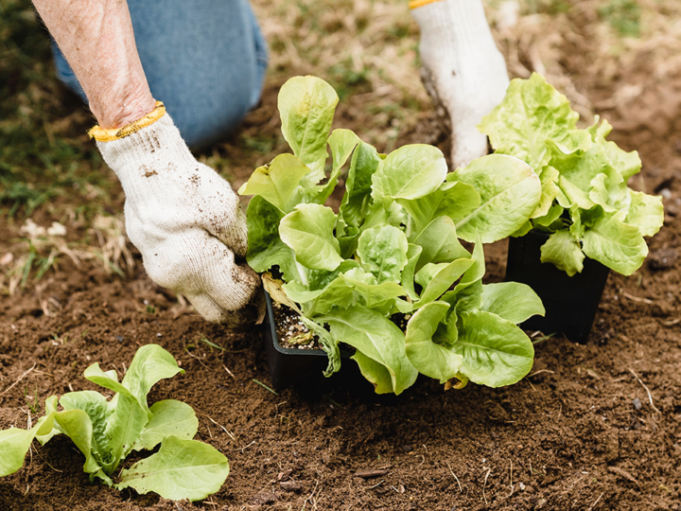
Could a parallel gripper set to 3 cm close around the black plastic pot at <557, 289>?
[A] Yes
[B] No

B

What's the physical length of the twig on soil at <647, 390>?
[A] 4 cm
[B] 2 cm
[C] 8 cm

A

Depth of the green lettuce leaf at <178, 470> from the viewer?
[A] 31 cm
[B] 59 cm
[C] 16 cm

B

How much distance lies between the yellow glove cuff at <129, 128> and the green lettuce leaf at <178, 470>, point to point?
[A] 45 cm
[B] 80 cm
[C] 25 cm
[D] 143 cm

C

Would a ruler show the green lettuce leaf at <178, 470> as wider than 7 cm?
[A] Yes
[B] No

B

